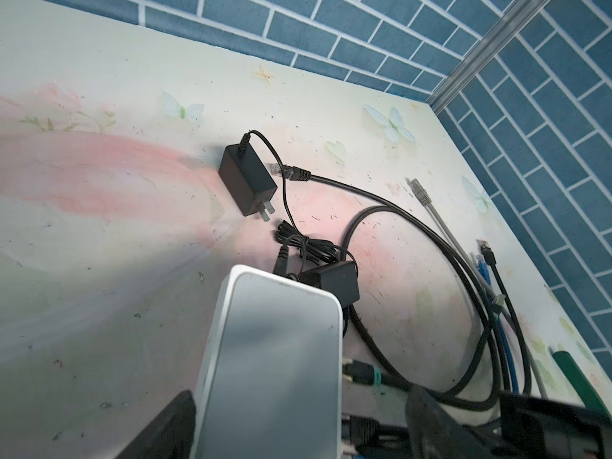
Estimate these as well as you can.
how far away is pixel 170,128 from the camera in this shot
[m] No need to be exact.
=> Its depth is about 0.25 m.
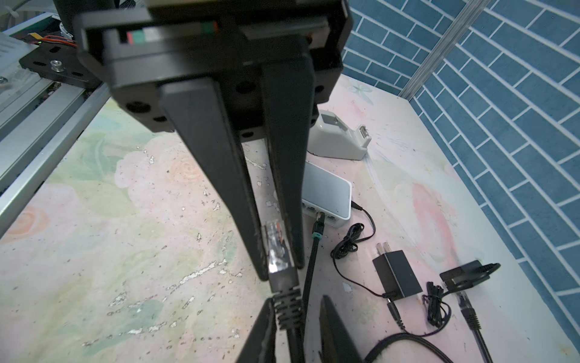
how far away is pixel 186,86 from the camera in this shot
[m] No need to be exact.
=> Its depth is about 0.07 m.
